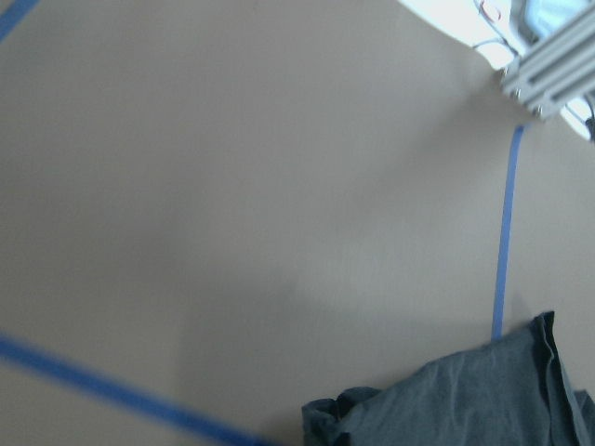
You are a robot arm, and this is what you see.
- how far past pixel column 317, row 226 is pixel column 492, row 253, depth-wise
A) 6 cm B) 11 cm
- A) 6 cm
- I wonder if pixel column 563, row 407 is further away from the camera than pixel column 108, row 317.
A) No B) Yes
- B) Yes
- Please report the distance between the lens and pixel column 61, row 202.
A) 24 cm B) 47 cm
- A) 24 cm
